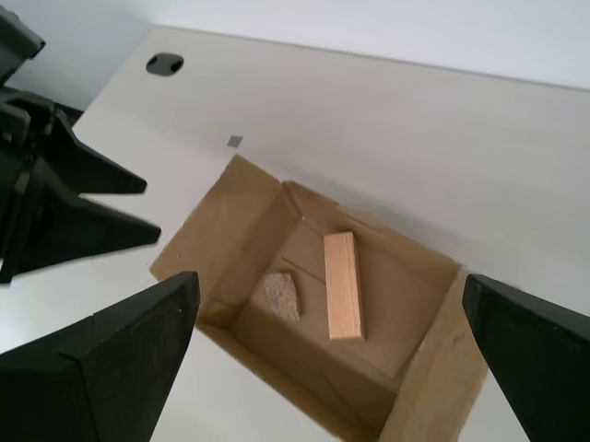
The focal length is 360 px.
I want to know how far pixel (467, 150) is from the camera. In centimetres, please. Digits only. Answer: 52.2
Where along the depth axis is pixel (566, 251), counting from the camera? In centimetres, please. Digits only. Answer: 43.7
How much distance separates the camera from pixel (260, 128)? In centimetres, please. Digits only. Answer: 63.5
